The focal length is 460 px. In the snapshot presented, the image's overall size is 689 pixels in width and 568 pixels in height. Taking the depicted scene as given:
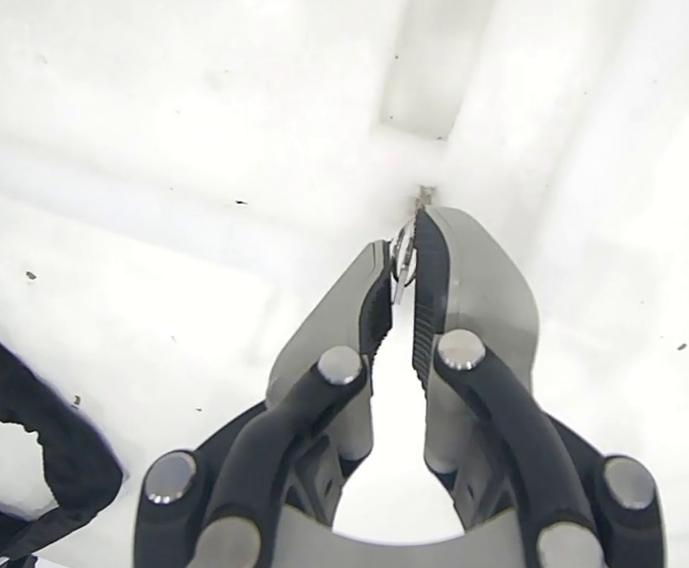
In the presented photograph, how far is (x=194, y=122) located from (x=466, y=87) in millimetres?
99

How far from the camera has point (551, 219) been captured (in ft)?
0.536

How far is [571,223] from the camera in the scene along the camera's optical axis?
0.163 meters

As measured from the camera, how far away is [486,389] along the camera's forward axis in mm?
77

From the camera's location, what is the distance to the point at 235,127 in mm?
167

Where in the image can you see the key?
(400,268)

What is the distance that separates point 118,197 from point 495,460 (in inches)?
7.37

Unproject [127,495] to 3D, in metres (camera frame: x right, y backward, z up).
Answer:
(-0.142, -0.329, -0.138)

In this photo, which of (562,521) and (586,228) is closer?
(562,521)

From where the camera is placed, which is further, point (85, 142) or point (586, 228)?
point (85, 142)

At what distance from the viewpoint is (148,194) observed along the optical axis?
19.7 centimetres

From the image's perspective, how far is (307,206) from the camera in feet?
0.595

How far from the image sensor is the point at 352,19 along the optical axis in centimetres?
13.3

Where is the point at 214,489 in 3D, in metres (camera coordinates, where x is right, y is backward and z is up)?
(-0.019, -0.073, -0.030)

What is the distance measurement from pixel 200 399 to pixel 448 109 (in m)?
0.204

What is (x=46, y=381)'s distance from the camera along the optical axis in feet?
0.944

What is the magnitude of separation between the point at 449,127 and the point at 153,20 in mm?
104

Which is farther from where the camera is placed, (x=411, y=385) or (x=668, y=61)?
(x=411, y=385)
